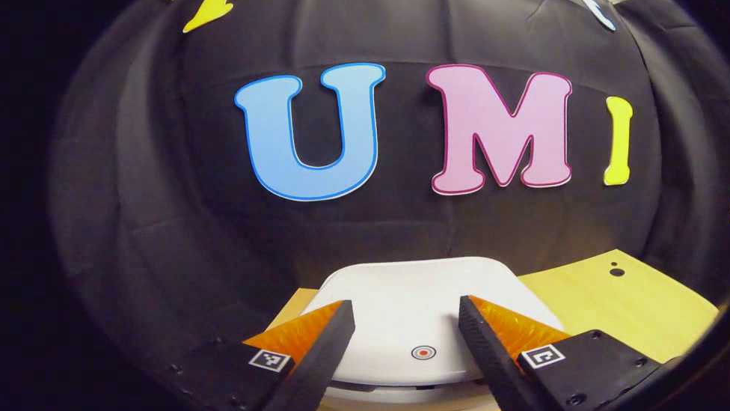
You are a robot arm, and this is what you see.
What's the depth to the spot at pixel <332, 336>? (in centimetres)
10

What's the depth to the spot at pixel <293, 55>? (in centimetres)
40

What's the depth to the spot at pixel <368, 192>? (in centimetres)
51

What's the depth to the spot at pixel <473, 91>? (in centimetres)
39

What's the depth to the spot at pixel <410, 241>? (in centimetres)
55

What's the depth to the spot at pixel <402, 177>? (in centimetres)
49

